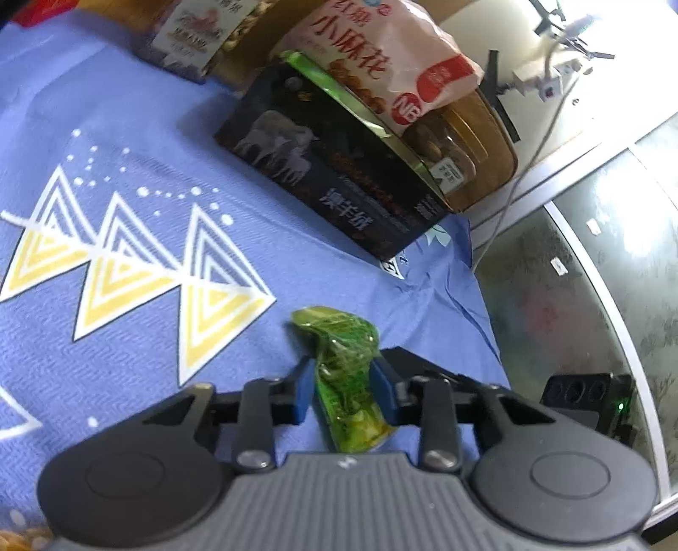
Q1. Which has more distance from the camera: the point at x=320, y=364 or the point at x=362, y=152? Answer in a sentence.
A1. That's the point at x=362, y=152.

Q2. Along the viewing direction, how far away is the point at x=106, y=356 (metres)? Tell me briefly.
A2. 0.089 meters from the camera.

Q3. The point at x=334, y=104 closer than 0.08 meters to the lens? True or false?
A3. False.

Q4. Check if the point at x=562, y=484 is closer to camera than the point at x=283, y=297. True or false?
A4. True.

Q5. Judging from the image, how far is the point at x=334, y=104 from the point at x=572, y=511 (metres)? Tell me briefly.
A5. Around 0.245 meters, point to point.

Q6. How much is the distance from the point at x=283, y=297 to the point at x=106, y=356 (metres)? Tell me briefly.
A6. Best guess: 0.104 meters.

